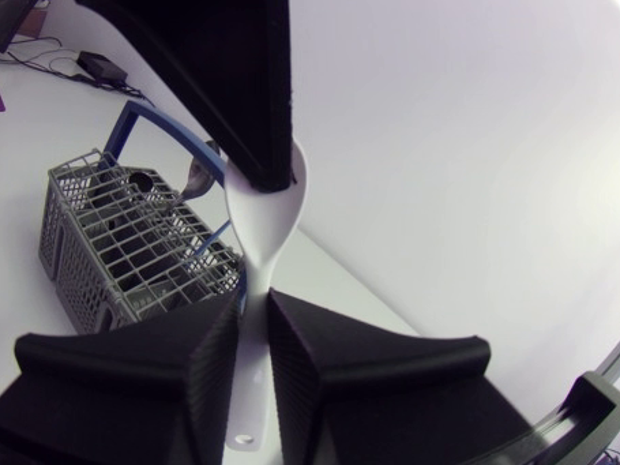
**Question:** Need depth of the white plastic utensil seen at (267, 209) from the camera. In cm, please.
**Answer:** 10.1 cm

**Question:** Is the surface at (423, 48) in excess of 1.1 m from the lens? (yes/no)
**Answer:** no

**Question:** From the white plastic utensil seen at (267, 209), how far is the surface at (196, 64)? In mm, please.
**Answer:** 51 mm

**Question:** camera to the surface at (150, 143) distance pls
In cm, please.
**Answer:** 68.0 cm

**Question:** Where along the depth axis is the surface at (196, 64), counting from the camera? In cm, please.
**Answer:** 6.9 cm

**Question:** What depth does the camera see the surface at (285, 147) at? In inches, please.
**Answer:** 3.6 in

